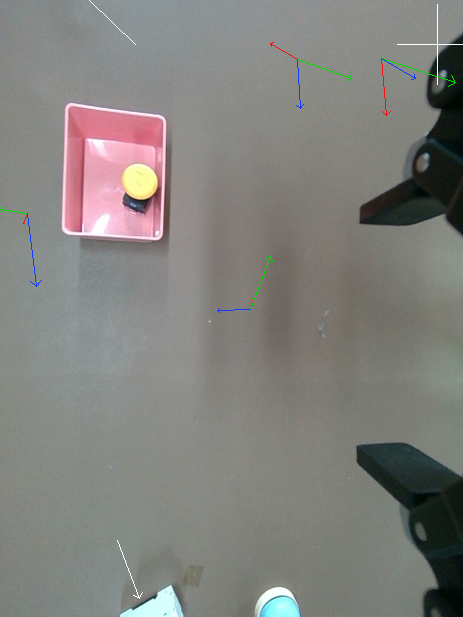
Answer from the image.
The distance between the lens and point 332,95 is 22 in.
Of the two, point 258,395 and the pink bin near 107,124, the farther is point 258,395.
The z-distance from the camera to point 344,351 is 22 in.
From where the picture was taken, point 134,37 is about 19 in away.
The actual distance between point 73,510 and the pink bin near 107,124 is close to 19 in.
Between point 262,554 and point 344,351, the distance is 13 in.
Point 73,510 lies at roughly 19 in from the camera.
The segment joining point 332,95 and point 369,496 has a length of 24 in.
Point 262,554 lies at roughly 21 in from the camera.
